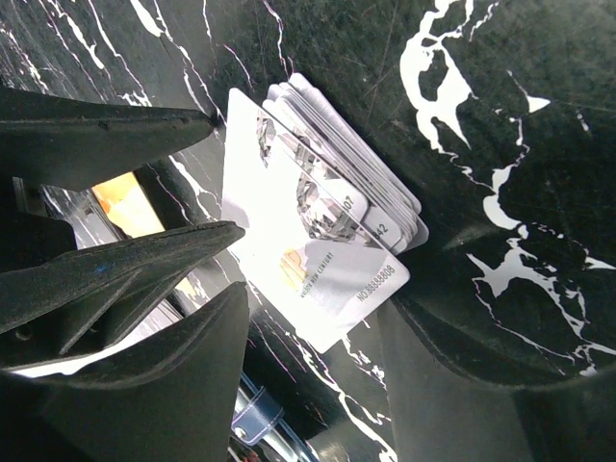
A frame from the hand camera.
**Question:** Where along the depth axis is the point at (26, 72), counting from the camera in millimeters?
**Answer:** 315

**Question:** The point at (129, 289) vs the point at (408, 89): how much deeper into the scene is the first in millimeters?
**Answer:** 60

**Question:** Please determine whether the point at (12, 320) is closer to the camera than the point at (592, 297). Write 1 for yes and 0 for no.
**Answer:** 0

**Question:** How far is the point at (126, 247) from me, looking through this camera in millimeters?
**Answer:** 140

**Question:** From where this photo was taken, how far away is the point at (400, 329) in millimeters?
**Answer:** 108

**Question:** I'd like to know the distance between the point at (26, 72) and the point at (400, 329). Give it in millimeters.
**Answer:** 345

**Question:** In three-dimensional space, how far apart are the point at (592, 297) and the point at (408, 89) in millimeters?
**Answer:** 65

